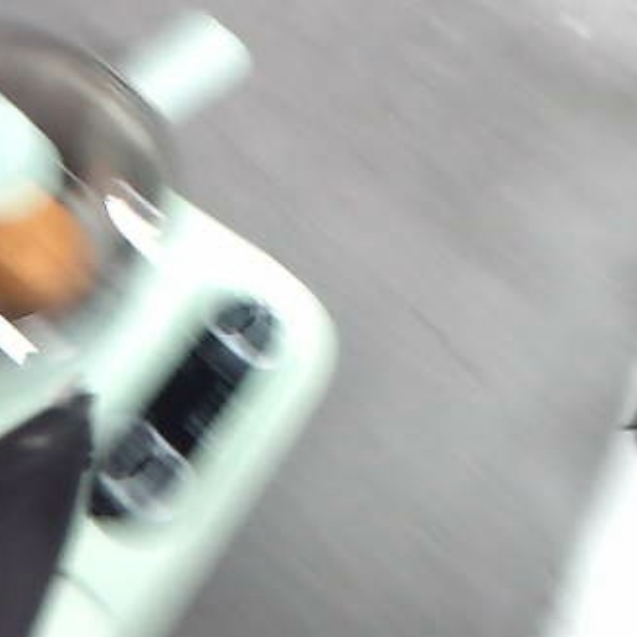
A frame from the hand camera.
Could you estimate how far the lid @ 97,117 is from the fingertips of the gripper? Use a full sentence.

From the fingertips, the distance to the lid @ 97,117 comes to 29.5 cm.

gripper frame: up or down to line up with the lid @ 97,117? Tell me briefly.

Move down.

